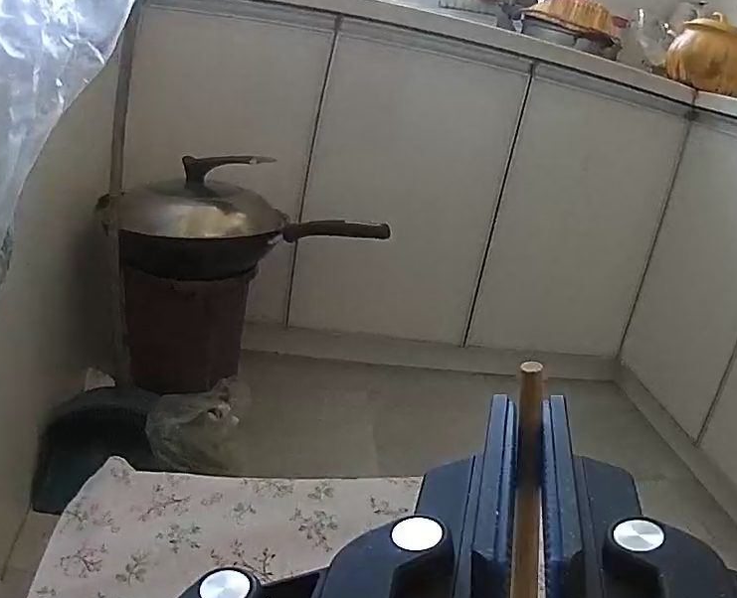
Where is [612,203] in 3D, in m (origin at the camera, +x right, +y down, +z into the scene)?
(0.531, -0.212, 1.261)

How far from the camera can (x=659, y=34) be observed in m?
1.436

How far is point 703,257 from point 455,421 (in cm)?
62.4

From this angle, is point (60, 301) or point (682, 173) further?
point (682, 173)

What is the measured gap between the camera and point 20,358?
78.8 centimetres

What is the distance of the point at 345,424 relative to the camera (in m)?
1.192

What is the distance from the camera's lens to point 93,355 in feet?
3.725

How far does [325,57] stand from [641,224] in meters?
0.786

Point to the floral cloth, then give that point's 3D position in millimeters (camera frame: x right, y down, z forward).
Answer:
(165, 541), at (-193, 213, 502)

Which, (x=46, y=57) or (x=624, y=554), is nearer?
(x=624, y=554)

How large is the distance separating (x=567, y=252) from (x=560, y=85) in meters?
0.373

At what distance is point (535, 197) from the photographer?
48.97 inches

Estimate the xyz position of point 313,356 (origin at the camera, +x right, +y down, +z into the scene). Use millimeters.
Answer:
(-124, 126, 1363)

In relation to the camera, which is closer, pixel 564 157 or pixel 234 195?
pixel 234 195

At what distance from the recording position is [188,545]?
505 mm

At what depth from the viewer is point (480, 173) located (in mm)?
1214

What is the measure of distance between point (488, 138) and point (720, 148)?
0.489m

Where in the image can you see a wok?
(205,219)

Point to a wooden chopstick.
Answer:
[525,571]

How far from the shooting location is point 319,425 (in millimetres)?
1173
